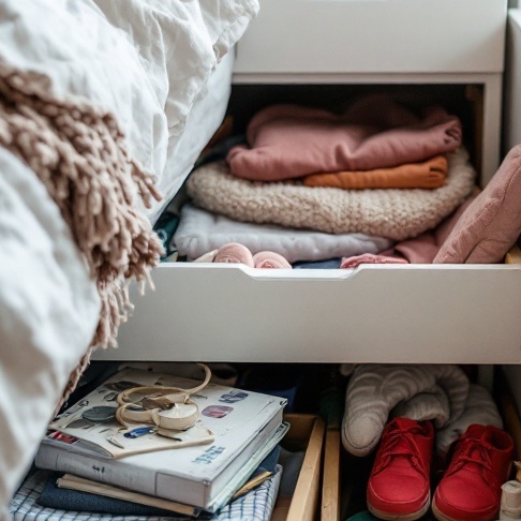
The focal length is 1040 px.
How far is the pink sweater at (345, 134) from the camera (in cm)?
154.6
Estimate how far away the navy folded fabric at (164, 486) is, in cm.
112.9
